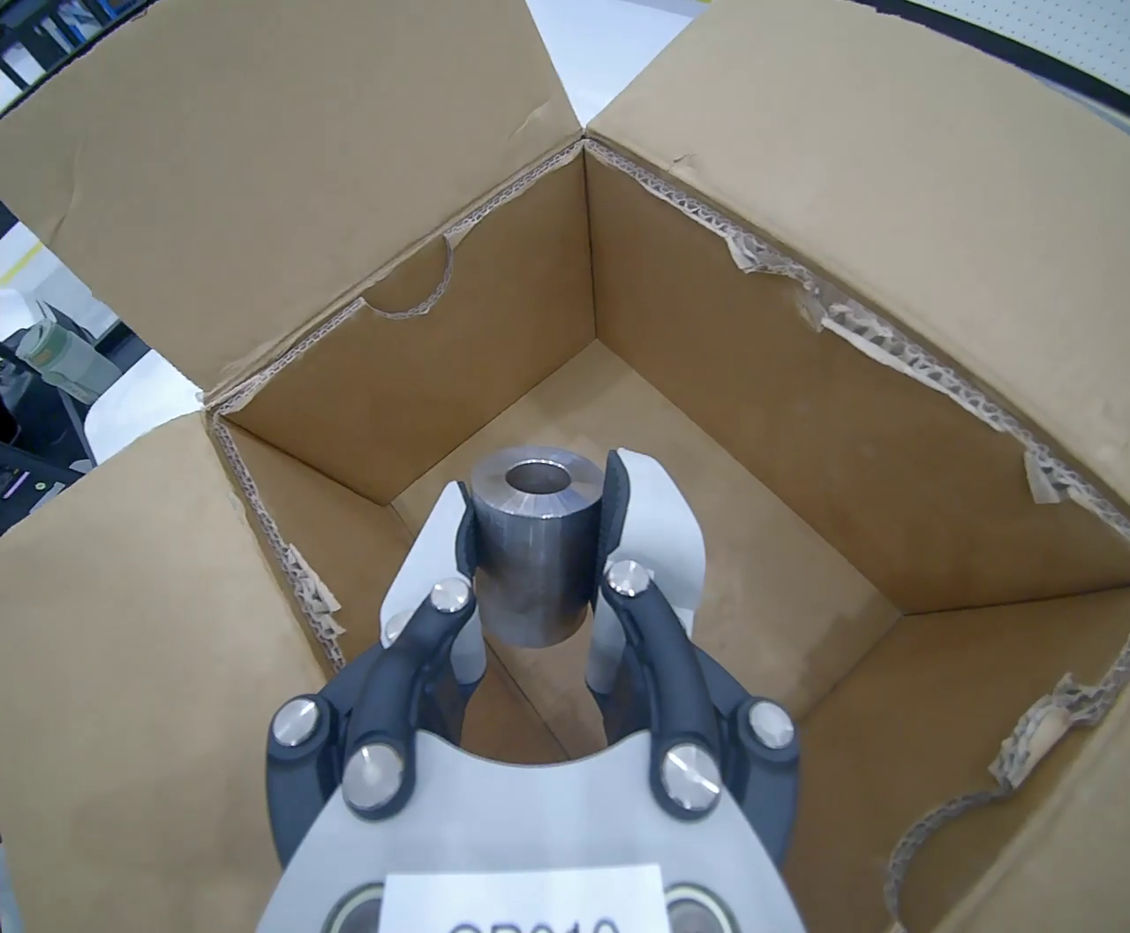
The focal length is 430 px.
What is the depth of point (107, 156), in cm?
14.0
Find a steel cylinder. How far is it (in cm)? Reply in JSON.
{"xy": [516, 597], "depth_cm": 11.5}
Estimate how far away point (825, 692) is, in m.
0.25
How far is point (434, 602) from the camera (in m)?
0.08
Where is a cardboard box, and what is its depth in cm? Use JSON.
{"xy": [830, 267], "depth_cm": 16.4}
